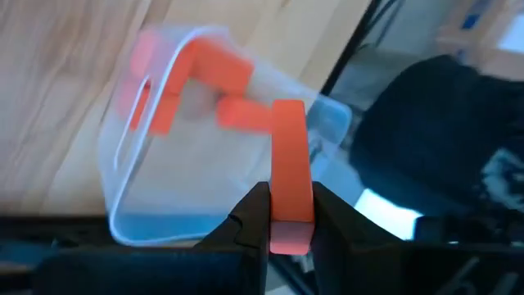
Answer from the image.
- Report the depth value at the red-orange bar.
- Approximately 4 inches
